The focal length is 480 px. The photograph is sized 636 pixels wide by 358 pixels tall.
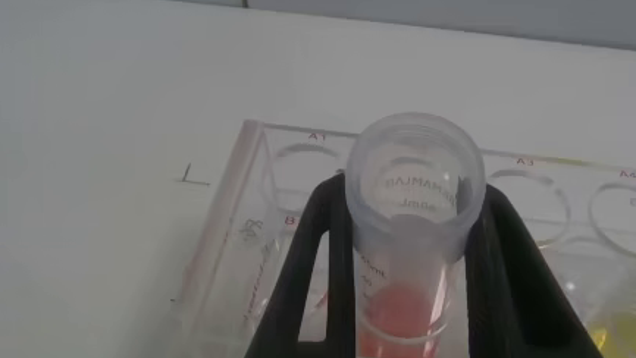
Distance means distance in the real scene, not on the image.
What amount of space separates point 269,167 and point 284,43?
0.11 m

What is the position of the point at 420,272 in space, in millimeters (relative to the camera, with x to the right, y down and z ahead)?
(25, 22, 111)

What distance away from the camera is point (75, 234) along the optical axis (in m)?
0.24

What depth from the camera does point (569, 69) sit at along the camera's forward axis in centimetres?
30.4

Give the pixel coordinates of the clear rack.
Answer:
[231,239]

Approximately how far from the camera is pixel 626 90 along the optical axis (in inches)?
11.38

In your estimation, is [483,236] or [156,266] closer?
[483,236]

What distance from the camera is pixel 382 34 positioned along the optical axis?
13.23 inches

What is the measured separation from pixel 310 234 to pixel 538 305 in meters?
0.05

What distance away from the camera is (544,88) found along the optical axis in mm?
294

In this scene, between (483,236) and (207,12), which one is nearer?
(483,236)

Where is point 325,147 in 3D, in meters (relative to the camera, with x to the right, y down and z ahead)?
(0.005, -0.017, 0.270)

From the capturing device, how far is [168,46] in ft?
1.10

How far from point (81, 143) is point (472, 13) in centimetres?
25.7

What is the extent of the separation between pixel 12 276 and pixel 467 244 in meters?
0.21

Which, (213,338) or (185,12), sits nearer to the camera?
(213,338)

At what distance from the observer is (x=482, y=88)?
0.30 meters

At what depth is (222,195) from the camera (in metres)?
0.25
